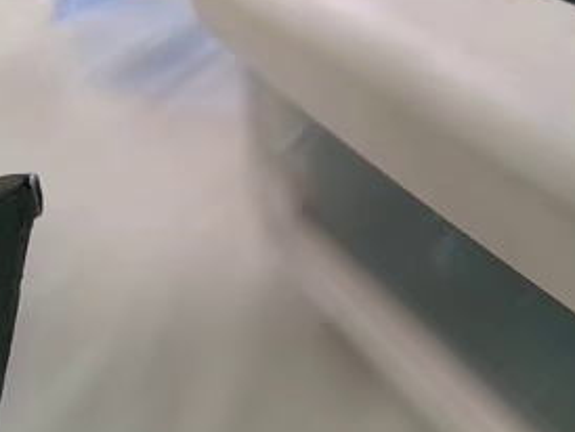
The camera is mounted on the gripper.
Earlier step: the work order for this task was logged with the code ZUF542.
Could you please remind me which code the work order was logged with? The work order was logged with the code ZUF542.
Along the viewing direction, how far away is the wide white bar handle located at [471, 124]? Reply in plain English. About 0.099 m.
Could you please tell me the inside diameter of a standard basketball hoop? 18 inches (about 46 cm)
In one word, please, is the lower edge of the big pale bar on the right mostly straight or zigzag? Straight
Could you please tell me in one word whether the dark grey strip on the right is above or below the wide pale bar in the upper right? Below
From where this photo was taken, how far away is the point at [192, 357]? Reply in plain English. Roughly 0.300 m.
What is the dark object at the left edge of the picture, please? A gripper finger
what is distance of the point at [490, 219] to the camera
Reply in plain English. The camera is 0.106 m from the point at [490, 219].
